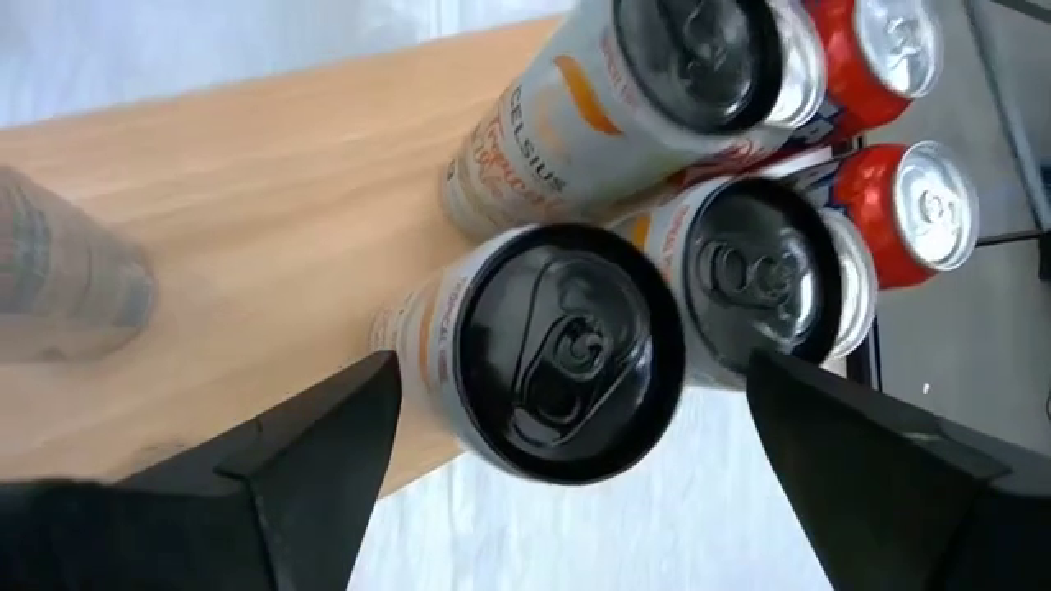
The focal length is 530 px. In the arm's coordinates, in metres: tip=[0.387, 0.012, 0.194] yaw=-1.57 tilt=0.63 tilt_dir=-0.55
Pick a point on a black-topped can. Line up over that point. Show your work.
Black-topped can: pixel (559, 348)
Spot straight below the gripper: (569, 379)
Error right in the picture ≈ -0.003 m
Error up in the picture ≈ 0.007 m
Picture right, in the arm's axes = (cos(yaw), sin(yaw)) = (cos(-1.57), sin(-1.57)) = (0.001, -1.000)
Picture up, in the arm's axes = (-sin(yaw), cos(yaw)) = (1.000, 0.001)
Move = error right × picture right + error up × picture up = -0.003 × (0.001, -1.000) + 0.007 × (1.000, 0.001) = (0.007, 0.003) m
New position = tip + move = (0.387, 0.012) + (0.007, 0.003) = (0.394, 0.015) m
Length of the move = √(0.007² + 0.003²) = 0.008 m
Lined up before the move (within 0.02 m)? 0.008 < 0.02, so yes
